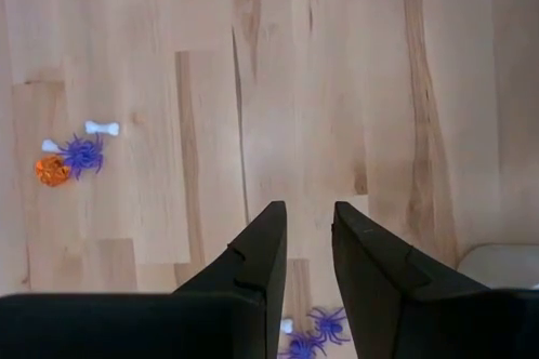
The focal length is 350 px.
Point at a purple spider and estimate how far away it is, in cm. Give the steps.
Pixel: (83, 158)
Edges: (64, 157), (102, 155)
Span in pixels = √((102 - 64)² + (157 - 155)²) = 38 px
Actual span ≈ 2.9 cm
Depth = focal length × actual span / span in pixels = 350 × 2.9 / 38 = 26.7 cm
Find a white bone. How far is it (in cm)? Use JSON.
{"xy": [93, 128], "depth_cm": 25.9}
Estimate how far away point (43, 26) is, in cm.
26.2
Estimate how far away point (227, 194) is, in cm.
25.4
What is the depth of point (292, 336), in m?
0.252
